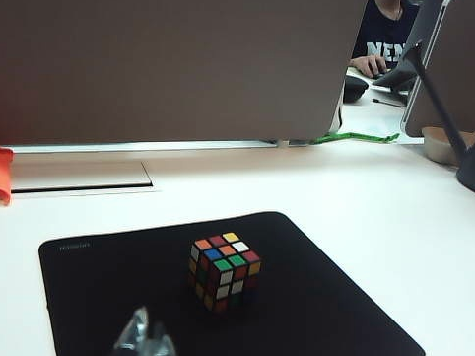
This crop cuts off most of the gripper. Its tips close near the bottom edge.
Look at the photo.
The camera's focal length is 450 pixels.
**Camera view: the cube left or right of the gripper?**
Right

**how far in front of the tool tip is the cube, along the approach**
About 28.9 cm

